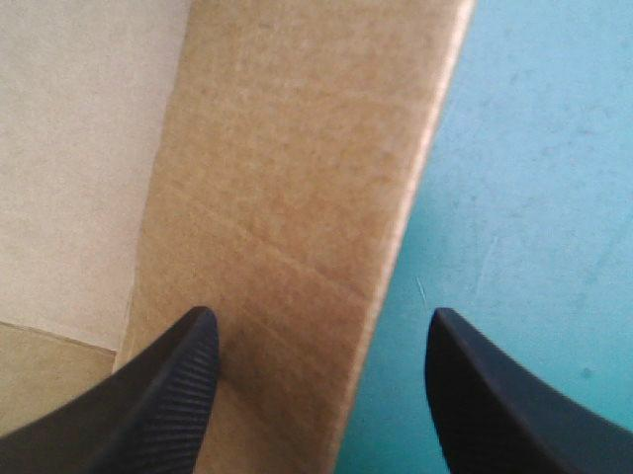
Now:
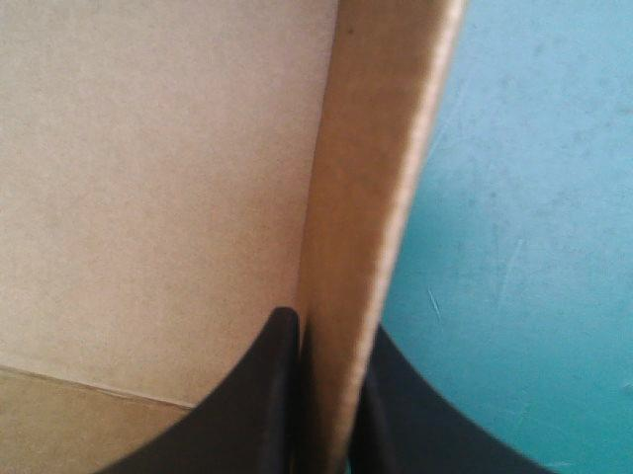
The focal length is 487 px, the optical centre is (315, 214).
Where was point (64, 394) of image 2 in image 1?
[96, 358]
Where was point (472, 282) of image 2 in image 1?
[454, 273]
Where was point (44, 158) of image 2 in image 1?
[94, 151]
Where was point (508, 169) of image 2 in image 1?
[487, 176]
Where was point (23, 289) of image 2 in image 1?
[66, 264]
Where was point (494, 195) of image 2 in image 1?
[474, 198]
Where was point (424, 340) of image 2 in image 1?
[412, 321]
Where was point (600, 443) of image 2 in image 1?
hidden
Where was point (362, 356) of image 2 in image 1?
moved
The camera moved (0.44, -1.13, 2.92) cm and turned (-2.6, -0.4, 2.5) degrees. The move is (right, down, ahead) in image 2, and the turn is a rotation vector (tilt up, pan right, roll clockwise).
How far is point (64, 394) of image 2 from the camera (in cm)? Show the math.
Same point in image 1: (96, 358)
Lens distortion: small
With the camera's turn undone = (96, 358) rotated by (2.6, 0.4, -2.5) degrees = (109, 343)
Parallax in y = 343 - 394 = -51 px
Pixels from centre = 343 - 214 = 129 px
Depth = (focal length * move down - pixels from centre * move ahead) / parallax = (487 * (-1.13) - 129 * 2.92) / (-51) = (-550.31 - 376.68) / (-51) = -926.99 / (-51) = 18.2 cm
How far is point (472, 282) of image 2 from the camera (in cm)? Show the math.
Same point in image 1: (454, 273)
Lens distortion: small
With the camera's turn undone = (454, 273) rotated by (2.6, 0.4, -2.5) degrees = (459, 245)
Parallax in y = 245 - 282 = -37 px
Pixels from centre = 245 - 214 = 31 px
Depth = (focal length * move down - pixels from centre * move ahead) / parallax = (487 * (-1.13) - 31 * 2.92) / (-37) = (-550.31 - 90.52) / (-37) = -640.83 / (-37) = 17.3 cm
